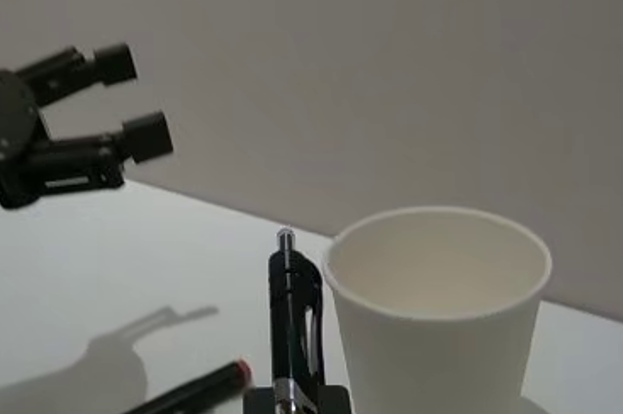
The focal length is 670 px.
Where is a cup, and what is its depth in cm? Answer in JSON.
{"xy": [437, 285], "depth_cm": 31.6}
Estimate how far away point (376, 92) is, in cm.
44.3
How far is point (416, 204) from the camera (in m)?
0.46
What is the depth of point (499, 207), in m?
0.42
